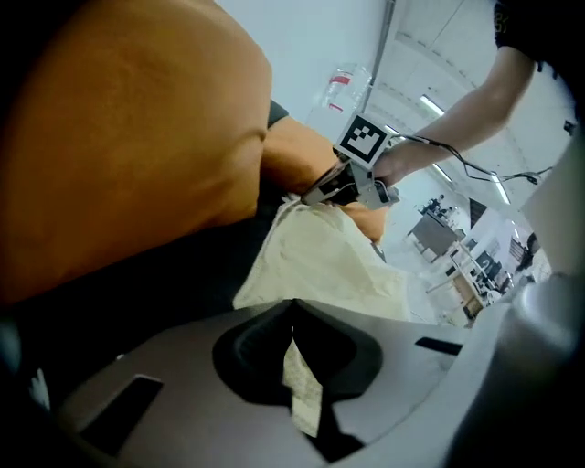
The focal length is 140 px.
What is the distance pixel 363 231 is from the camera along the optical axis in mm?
416

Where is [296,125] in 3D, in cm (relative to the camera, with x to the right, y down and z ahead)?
(1.5, -42.6, 47.1)

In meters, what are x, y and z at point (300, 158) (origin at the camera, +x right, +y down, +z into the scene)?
(0.021, -0.207, 0.362)

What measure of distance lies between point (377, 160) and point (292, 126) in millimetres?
425

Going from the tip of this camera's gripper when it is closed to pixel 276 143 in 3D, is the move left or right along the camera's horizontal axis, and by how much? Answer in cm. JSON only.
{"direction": "left", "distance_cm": 5.6}

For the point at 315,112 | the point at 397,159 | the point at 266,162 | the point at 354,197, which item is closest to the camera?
the point at 397,159

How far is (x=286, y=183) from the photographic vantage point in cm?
36.6

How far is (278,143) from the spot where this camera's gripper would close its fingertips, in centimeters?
41.0

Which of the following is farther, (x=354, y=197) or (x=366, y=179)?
(x=354, y=197)

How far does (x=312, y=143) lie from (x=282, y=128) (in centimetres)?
12.4

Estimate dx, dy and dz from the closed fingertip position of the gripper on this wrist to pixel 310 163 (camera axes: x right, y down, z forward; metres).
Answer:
(0.041, -0.248, 0.254)

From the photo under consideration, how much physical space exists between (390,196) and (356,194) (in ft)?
0.20

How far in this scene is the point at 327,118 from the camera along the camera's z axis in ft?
2.82

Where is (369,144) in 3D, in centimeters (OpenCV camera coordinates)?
(11.0, -12.5, 16.4)

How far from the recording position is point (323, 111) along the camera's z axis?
84.4cm

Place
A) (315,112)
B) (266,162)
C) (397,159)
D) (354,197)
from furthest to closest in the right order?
(315,112) > (266,162) > (354,197) > (397,159)

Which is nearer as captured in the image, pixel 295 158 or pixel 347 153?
pixel 347 153

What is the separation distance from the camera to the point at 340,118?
0.83 meters

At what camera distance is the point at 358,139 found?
16.5 centimetres

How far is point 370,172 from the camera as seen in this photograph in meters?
0.19

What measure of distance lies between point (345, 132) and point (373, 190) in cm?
10.2

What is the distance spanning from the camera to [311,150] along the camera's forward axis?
38.9 cm

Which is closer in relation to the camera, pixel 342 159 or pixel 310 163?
pixel 342 159

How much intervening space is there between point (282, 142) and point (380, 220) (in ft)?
1.35

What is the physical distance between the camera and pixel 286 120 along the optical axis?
473 mm

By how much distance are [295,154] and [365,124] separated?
0.792 feet
